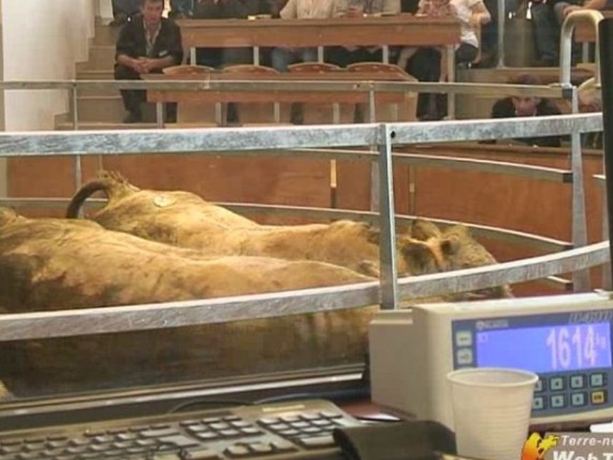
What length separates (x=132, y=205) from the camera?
3.44 m

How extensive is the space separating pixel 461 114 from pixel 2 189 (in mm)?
2626

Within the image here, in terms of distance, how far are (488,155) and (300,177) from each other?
0.87 meters

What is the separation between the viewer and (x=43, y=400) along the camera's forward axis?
5.48ft

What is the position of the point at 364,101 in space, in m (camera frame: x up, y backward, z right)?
(0.60, -6.04, 0.27)

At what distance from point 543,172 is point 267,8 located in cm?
585

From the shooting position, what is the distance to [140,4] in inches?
358

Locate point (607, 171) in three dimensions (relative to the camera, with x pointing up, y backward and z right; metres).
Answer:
(0.07, -1.52, 0.36)

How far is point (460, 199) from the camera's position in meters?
5.22

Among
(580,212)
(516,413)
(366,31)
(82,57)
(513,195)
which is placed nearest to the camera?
(516,413)

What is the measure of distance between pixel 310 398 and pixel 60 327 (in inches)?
13.1

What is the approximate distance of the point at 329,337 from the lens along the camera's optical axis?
2059 millimetres

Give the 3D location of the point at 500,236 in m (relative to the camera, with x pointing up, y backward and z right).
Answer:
(-0.02, -3.45, 0.52)

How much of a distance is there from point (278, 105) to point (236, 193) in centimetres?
111

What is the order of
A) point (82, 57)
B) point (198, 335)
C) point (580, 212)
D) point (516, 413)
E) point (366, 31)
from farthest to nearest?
1. point (82, 57)
2. point (366, 31)
3. point (580, 212)
4. point (198, 335)
5. point (516, 413)

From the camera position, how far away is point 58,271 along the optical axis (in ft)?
8.26

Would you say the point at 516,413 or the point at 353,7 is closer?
the point at 516,413

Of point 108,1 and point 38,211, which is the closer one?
point 38,211

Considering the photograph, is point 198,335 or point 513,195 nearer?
point 198,335

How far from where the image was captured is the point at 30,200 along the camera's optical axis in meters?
4.44

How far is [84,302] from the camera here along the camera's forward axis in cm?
241

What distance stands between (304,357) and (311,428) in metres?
0.61

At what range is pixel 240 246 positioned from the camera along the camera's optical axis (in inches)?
115
